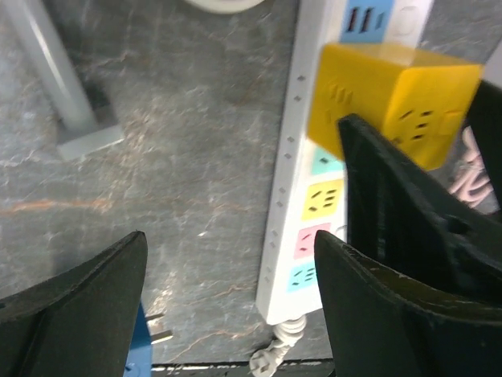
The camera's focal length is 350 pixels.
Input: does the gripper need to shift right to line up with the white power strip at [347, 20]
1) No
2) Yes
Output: 2
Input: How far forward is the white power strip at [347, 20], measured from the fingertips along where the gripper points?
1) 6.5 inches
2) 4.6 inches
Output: 2
